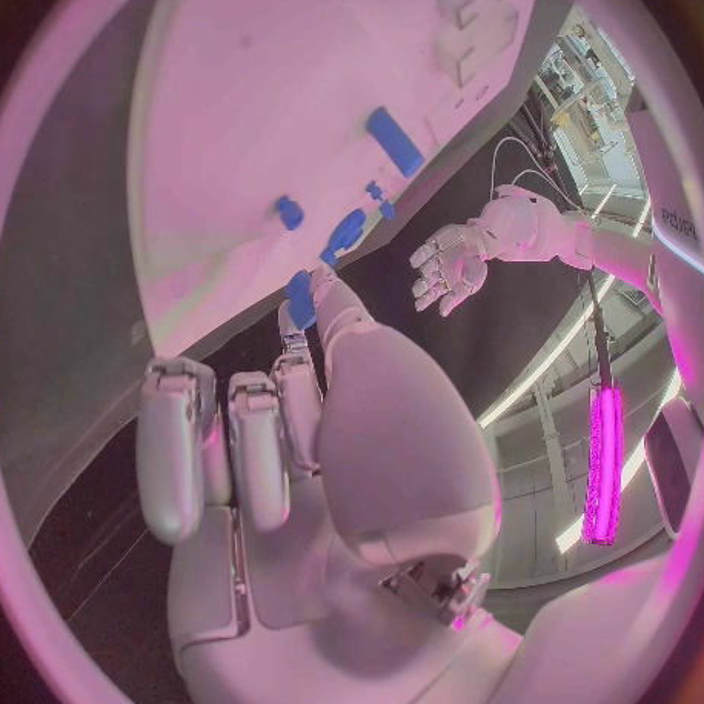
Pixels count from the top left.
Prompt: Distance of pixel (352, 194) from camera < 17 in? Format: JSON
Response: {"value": true}

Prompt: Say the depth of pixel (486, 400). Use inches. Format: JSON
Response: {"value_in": 46.4}

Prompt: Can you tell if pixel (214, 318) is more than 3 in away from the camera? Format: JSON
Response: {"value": true}

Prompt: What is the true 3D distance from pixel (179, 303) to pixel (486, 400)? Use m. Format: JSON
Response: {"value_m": 1.486}

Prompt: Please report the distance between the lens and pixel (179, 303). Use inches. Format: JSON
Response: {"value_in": 4.3}

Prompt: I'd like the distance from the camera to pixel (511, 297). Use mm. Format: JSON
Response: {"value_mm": 938}

